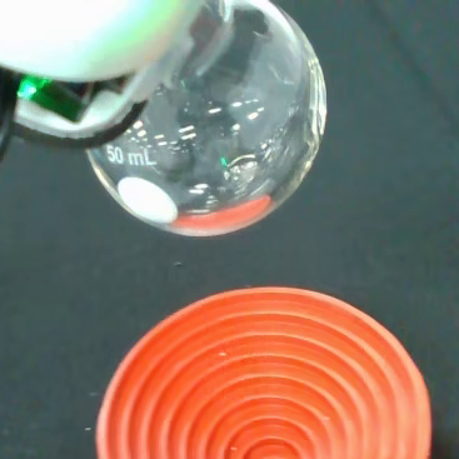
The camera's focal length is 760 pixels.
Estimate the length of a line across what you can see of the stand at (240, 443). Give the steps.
Physical size ≈ 9.5 cm
Edges: (96, 443), (430, 443)
Apparent size = 430 − 96 = 334 px
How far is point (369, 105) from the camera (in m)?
0.38
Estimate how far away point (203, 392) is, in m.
0.26
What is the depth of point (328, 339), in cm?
24.7
